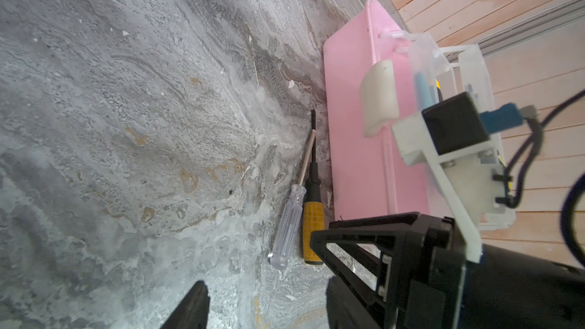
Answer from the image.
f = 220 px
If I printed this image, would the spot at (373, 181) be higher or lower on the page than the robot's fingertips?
Higher
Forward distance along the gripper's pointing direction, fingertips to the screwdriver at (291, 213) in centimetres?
10.9 cm
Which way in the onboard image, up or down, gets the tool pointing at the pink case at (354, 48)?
Up
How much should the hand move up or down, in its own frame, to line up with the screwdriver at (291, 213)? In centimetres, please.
Down: 4.6 cm
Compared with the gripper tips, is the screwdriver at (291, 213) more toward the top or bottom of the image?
Top
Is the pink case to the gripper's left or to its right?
Right
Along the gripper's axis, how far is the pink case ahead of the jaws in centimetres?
21.9 cm
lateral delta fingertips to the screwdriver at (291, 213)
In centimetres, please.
Right: 2.6 cm
